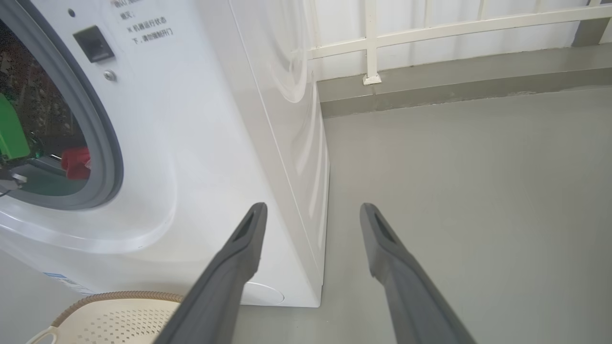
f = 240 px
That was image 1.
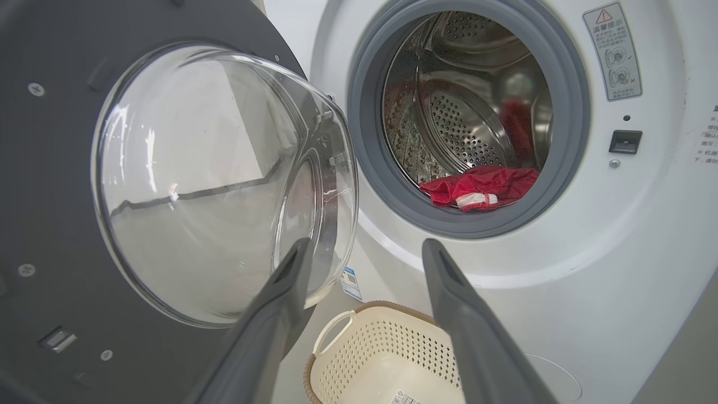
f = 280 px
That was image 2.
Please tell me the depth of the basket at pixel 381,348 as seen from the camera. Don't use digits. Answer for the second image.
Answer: Fifty-five centimetres.
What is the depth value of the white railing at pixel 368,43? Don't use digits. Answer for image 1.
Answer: Seventy-nine centimetres.
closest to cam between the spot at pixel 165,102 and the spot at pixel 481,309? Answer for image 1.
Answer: The spot at pixel 165,102.
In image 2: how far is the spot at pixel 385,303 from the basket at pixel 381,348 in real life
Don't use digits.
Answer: Eleven centimetres.
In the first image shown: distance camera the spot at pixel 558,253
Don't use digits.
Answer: Thirty-eight centimetres.
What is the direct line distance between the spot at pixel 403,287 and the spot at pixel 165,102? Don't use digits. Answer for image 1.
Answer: Seventeen centimetres.
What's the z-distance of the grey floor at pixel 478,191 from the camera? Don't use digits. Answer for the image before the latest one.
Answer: Fifty-one centimetres.
